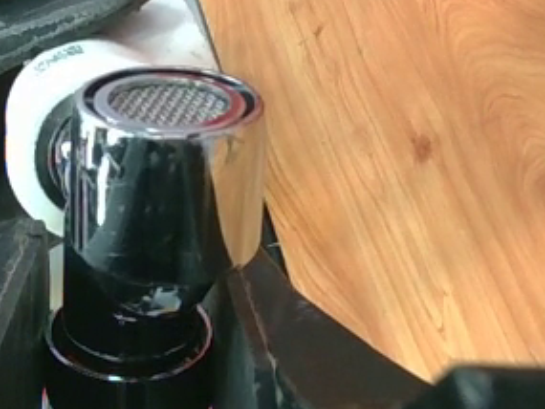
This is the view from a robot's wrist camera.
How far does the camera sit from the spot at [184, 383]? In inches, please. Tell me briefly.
Estimated at 4.6 inches.

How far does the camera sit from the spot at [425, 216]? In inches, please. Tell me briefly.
Estimated at 18.3 inches.

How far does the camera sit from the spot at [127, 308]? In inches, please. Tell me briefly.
Estimated at 4.4 inches.

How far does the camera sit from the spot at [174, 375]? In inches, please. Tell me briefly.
Estimated at 4.5 inches.

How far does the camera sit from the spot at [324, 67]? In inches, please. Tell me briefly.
Estimated at 21.7 inches.

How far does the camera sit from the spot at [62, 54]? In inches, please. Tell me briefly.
Estimated at 6.4 inches.

